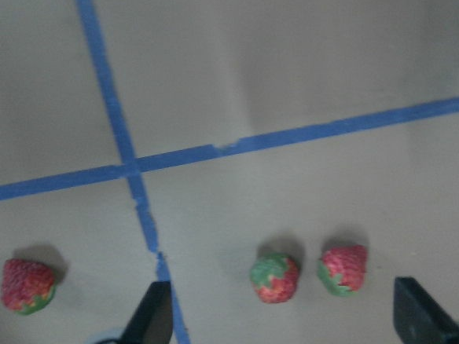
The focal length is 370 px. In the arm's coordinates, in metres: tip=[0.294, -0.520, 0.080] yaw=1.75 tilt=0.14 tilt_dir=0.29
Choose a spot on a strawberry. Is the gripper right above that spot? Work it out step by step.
Strawberry: at (28, 288)
Where the gripper would land: (269, 211)
Error right in the image ≈ -0.155 m
Error up in the image ≈ -0.039 m
Image right, in the arm's axes = (cos(yaw), sin(yaw)) = (cos(1.75), sin(1.75)) = (-0.178, 0.984)
Image up, in the arm's axes = (-sin(yaw), cos(yaw)) = (-0.984, -0.178)
Move = error right * image right + error up * image up = -0.155 * (-0.178, 0.984) + (-0.039) * (-0.984, -0.178) = (0.066, -0.146) m
Target = tip + move = (0.294, -0.520) + (0.066, -0.146) = (0.360, -0.666) m
Distance to move = sqrt(0.066^2 + (-0.146)^2) = 0.160 m
Lined up (within 0.02 m)? 0.160 >= 0.02, so no
